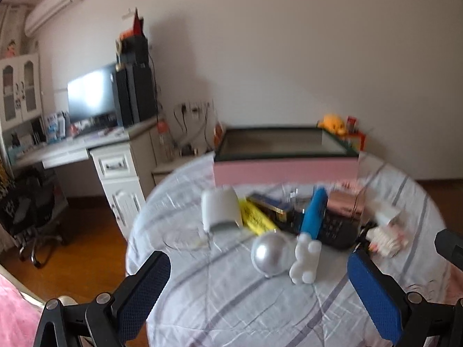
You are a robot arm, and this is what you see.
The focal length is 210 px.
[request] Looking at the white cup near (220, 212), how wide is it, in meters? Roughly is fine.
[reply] about 0.05 m
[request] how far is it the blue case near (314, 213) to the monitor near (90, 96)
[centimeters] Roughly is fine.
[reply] about 171 cm
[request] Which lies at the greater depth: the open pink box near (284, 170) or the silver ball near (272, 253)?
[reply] the open pink box
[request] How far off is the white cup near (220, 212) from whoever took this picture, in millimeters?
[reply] about 272 mm
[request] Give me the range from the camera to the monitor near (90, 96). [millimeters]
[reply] about 1101 mm
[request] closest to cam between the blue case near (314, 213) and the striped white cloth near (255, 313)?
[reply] the striped white cloth
